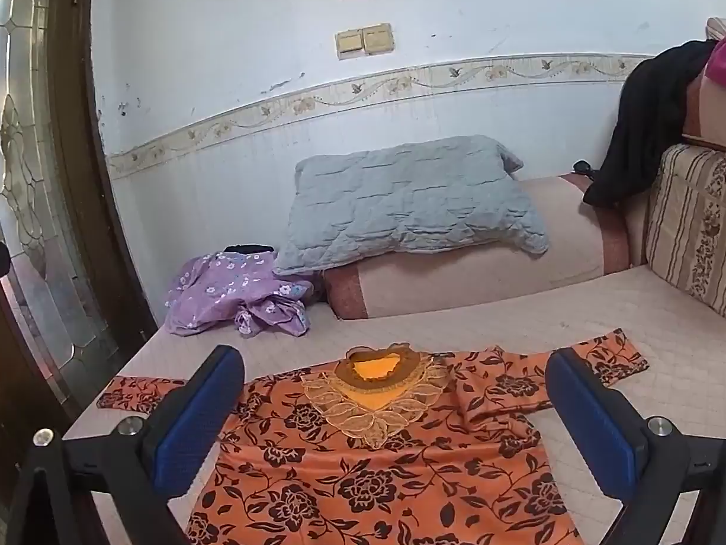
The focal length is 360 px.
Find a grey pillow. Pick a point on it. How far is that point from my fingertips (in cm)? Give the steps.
Where the fingertips would meet: at (393, 335), depth ≈ 12.9 cm
Grey pillow: at (439, 195), depth ≈ 80.6 cm
Forward = object depth − fingertip depth = 80.6 − 12.9 = 67.7 cm
Right of the fingertips ≈ 11.0 cm
Down from the fingertips ≈ -12.9 cm
Straight-line distance = √(forward² + right² + down²) = √(67.7² + 11.0² + (-12.9)²) = 69.8 cm
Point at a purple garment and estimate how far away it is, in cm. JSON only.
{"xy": [215, 288], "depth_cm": 84.2}
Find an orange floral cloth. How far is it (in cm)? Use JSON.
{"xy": [459, 502], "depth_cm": 32.1}
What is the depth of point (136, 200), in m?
1.076
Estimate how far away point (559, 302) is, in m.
0.746
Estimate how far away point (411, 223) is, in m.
0.780
